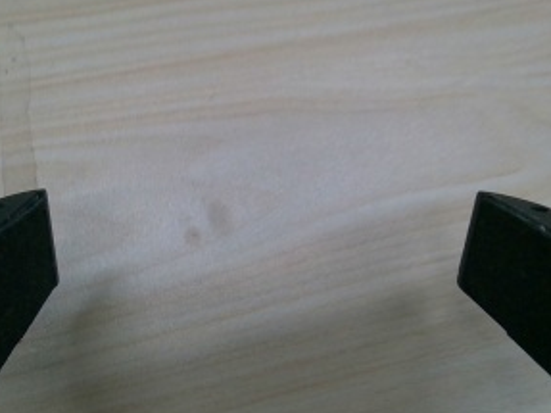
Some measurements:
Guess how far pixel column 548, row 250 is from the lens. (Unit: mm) Roughly 75 millimetres from the viewpoint.
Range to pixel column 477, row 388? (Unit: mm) Close to 104 millimetres.
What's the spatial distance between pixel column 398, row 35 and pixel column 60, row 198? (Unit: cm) Close to 12.0 centimetres.
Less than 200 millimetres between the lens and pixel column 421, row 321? yes
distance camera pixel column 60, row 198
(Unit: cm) 11.0 centimetres from the camera.
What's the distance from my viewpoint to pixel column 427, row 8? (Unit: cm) I'd say 15.1 centimetres.
